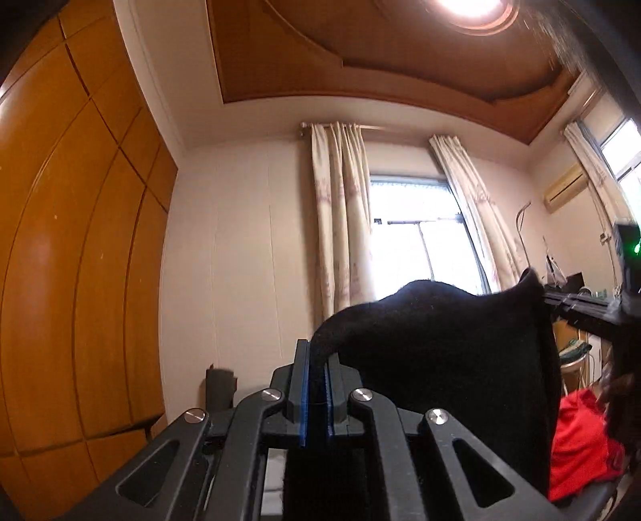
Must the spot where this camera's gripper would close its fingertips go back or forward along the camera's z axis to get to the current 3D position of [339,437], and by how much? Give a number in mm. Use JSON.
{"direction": "back", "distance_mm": 67}

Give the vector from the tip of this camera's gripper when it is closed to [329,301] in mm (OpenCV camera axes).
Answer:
(72, 103, 1275)

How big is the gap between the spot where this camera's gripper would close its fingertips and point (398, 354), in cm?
5.0

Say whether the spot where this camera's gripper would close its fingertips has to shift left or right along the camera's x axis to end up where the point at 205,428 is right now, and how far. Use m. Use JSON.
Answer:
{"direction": "left", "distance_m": 0.032}

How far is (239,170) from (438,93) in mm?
1861

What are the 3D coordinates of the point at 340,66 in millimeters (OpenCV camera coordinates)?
(175, -1574, 1339)

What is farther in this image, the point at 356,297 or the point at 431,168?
the point at 431,168

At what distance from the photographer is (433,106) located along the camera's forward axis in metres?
1.664

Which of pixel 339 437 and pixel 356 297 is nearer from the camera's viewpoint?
pixel 339 437

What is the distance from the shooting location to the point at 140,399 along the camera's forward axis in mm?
979

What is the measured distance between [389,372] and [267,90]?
2.086m

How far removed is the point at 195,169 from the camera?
1.795m

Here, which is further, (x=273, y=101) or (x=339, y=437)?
(x=273, y=101)

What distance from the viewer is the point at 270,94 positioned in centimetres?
153.8

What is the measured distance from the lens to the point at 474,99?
4.905 ft

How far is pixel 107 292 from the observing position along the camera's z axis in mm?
899

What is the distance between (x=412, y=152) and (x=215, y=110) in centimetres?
182.1

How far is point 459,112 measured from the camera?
1677 mm

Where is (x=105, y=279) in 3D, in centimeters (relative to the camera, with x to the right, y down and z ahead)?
(-104.8, 0.6, 89.1)

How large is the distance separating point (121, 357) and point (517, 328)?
1458 mm

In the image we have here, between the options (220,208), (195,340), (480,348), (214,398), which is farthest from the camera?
(220,208)

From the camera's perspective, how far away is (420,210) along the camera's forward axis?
74.37 inches

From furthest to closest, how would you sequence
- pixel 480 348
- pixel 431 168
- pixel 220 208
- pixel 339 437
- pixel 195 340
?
pixel 431 168 > pixel 220 208 > pixel 195 340 > pixel 480 348 > pixel 339 437

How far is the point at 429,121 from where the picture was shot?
1.826m

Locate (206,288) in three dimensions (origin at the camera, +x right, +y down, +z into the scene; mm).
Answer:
(-724, 69, 1512)

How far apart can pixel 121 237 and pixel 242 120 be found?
137.6 centimetres

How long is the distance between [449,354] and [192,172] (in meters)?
2.217
